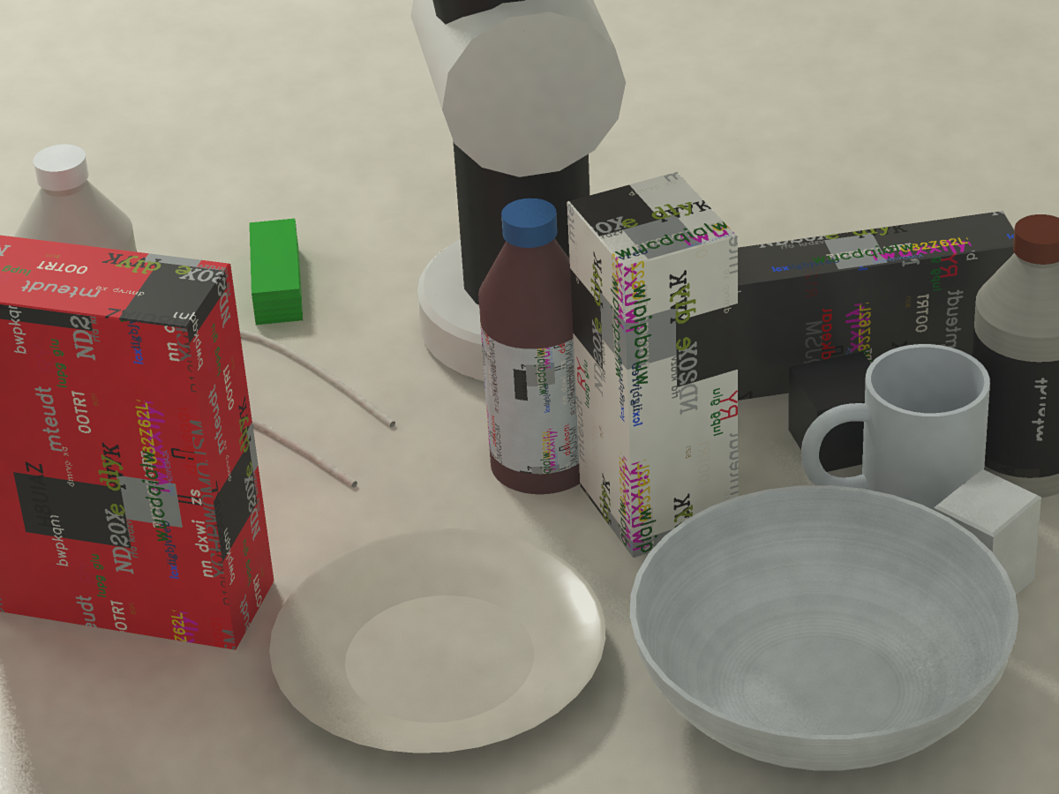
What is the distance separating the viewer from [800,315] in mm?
1557

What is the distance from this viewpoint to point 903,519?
4.619ft

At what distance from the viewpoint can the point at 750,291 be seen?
1540 millimetres

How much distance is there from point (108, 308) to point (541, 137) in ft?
1.02

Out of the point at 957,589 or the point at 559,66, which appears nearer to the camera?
the point at 957,589

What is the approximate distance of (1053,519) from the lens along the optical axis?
1.48 metres

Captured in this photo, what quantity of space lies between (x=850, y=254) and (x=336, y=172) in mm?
422

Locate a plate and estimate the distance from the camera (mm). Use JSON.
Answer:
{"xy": [437, 640], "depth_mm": 1419}

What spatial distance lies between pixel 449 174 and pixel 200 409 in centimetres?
51.7

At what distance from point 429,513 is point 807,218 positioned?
1.251 feet

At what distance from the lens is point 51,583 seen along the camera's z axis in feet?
4.71

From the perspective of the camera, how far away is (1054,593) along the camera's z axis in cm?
143.2

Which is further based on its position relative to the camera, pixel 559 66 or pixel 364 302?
pixel 364 302

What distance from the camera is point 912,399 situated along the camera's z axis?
58.76 inches

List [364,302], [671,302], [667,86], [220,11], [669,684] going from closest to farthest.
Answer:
[669,684], [671,302], [364,302], [667,86], [220,11]

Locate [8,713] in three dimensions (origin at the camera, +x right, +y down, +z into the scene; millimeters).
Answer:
(-275, 167, 1395)

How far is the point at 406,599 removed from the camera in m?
1.45

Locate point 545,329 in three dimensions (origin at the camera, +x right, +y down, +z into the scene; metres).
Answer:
(0.009, -0.037, 1.455)
